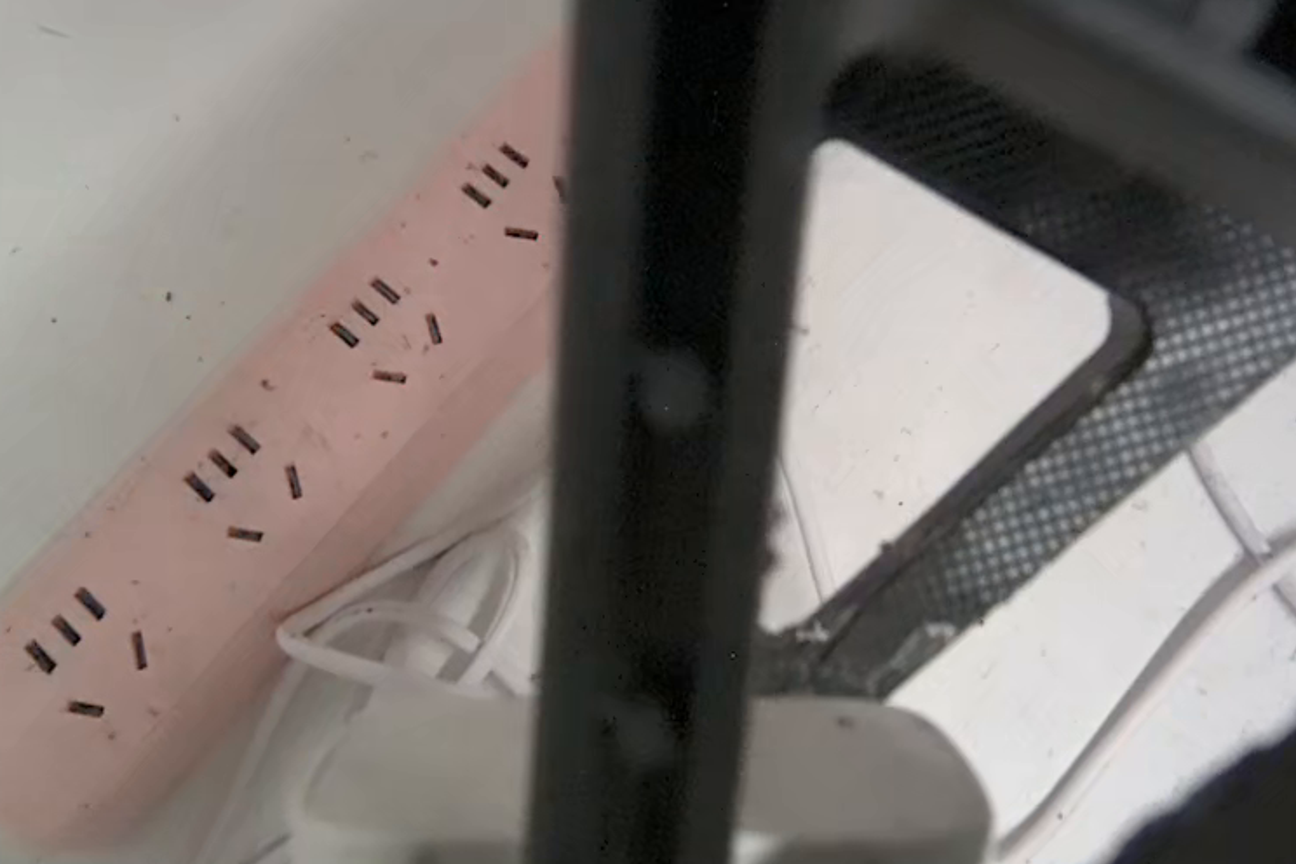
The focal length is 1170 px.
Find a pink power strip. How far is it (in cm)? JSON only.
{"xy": [119, 655], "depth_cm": 23.1}
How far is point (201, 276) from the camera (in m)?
0.293
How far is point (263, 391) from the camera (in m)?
0.250
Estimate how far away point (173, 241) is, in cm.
29.7
